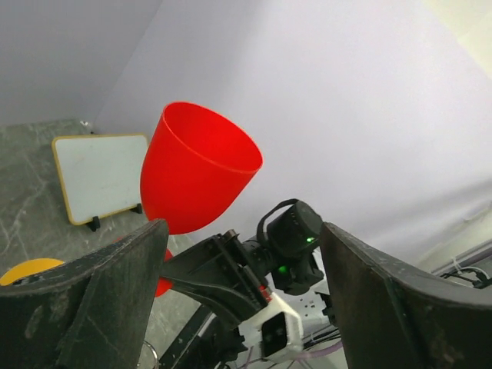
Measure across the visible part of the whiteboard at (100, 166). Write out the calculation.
Real size ≈ 21.3 cm
Edge pixels: (99, 136), (103, 217)
Size in pixels = √((103 − 99)² + (217 − 136)²) = 81 px
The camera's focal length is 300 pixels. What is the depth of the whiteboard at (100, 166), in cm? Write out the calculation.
Distance from the camera = focal length × real size ÷ size in pixels = 300 × 21.3 ÷ 81 = 78.9 cm
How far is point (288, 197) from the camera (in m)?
0.88
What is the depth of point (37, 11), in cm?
59.9
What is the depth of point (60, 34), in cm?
67.6
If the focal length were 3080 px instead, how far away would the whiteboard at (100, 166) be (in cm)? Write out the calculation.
Distance from the camera = focal length × real size ÷ size in pixels = 3080 × 21.3 ÷ 81 = 809.9 cm
